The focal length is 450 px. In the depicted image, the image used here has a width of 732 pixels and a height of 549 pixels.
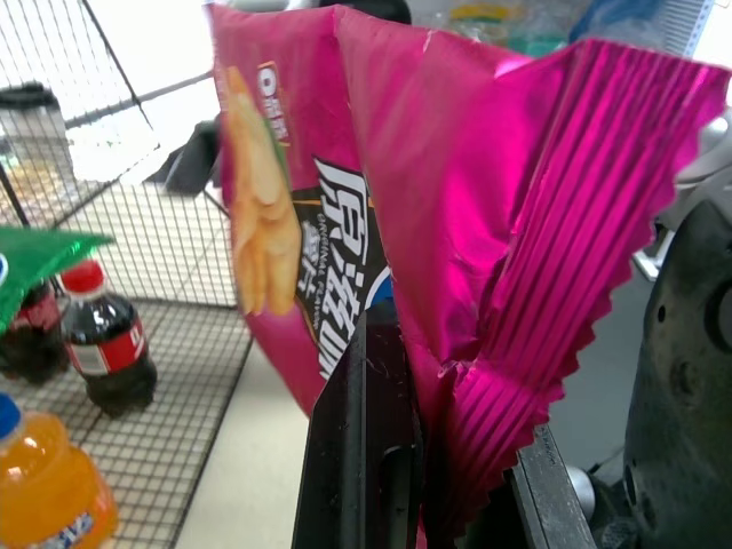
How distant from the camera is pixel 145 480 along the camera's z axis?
36.0 centimetres

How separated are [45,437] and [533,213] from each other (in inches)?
12.20

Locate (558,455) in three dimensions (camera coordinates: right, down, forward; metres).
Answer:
(0.027, 0.025, 0.063)

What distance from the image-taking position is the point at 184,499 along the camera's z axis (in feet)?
1.148

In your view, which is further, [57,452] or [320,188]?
[57,452]

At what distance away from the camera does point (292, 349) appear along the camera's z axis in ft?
0.551

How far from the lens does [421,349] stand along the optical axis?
0.065 metres

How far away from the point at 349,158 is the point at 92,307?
0.329m

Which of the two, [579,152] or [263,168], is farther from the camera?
[263,168]

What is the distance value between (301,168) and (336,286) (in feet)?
0.119

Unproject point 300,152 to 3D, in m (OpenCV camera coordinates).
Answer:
(-0.019, -0.035, 0.129)

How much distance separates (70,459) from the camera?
27.6 centimetres

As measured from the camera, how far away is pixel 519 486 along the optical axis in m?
0.059

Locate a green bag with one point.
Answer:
(47, 252)

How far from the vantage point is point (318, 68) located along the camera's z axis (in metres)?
0.103

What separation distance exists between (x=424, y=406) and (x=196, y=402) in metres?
0.409

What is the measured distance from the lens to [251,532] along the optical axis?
0.334 metres

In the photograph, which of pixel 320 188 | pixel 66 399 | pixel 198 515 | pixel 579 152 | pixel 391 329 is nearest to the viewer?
pixel 579 152
